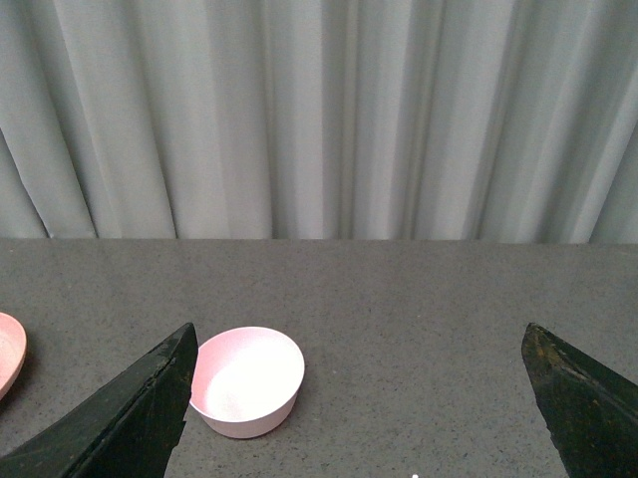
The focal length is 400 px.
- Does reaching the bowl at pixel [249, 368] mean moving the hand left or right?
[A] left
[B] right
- A
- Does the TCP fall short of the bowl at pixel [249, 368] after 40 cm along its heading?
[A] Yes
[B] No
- B
